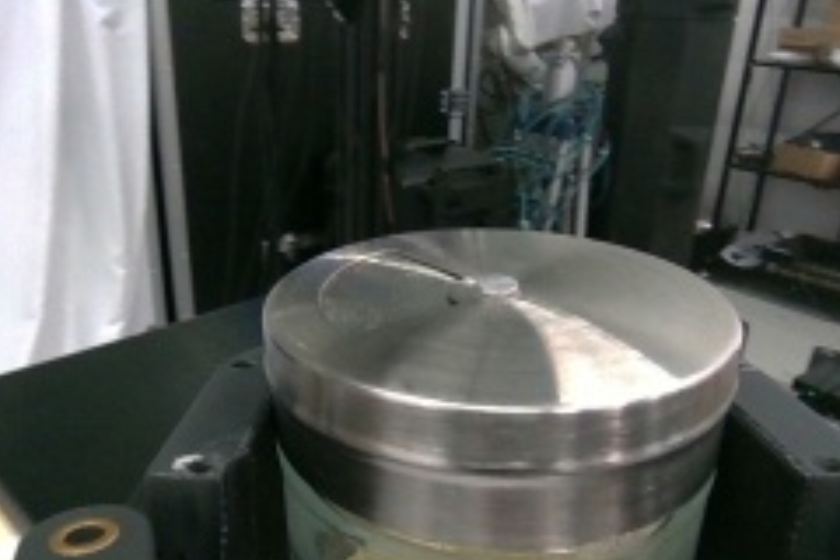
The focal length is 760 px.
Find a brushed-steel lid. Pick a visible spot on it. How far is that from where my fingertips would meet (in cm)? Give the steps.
Where the fingertips would meet: pixel (469, 399), depth ≈ 11.2 cm
Brushed-steel lid: pixel (505, 365), depth ≈ 7.0 cm
Ahead = object depth - fingertip depth = 7.0 - 11.2 = -4.2 cm
Right of the fingertips ≈ 0.0 cm
Down from the fingertips ≈ -0.6 cm
Total distance = √(ahead² + right² + down²) = √((-4.2)² + 0.0² + (-0.6)²) = 4.2 cm
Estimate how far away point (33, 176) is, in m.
1.551
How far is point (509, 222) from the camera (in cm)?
216.4
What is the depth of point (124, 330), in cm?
178.9
